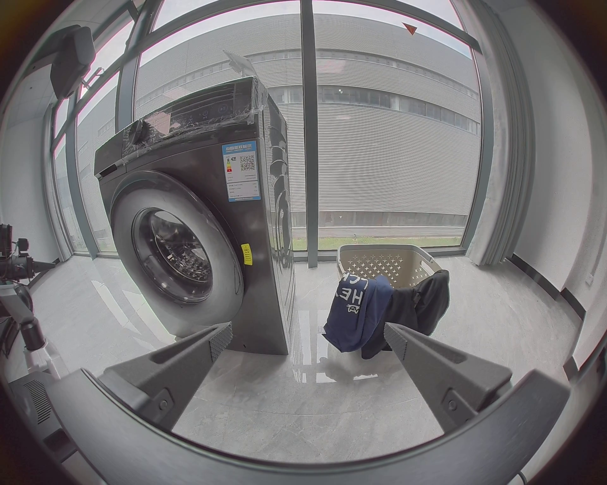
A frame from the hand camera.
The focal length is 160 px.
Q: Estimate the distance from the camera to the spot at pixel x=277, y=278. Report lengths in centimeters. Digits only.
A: 41.3
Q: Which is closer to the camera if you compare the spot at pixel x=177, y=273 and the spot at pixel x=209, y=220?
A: spot at pixel x=209, y=220
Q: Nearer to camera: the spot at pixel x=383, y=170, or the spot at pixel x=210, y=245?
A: spot at pixel x=210, y=245
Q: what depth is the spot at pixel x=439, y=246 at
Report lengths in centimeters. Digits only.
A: 124.5
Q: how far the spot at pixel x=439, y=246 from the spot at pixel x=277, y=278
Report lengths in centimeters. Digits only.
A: 154.7
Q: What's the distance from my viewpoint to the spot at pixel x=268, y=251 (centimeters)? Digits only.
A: 35.7
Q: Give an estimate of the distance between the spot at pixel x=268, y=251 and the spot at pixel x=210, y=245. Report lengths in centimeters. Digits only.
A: 12.5
